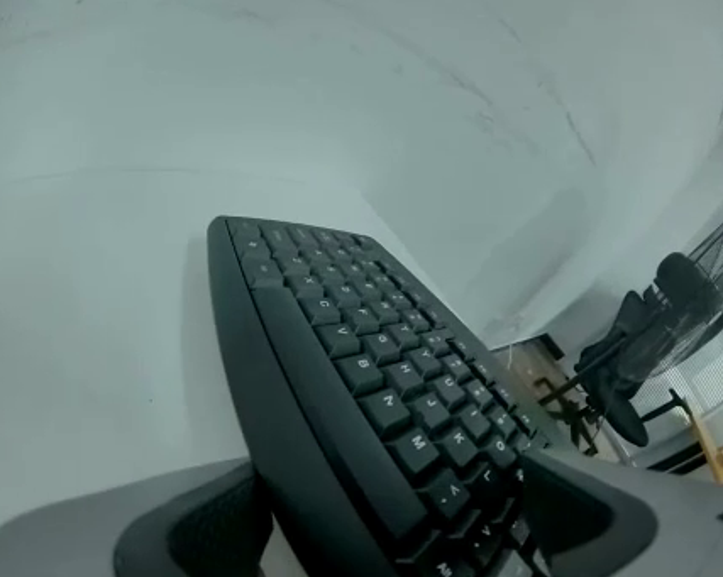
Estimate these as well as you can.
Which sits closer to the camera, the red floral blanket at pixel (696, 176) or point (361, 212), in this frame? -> The camera can't see the red floral blanket from here.
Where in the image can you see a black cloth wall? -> I don't see the black cloth wall anywhere in the frame.
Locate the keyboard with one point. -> (356, 351)
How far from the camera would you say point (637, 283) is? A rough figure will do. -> 1338mm
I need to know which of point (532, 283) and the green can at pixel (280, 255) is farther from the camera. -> No green can in view, so I can't say.
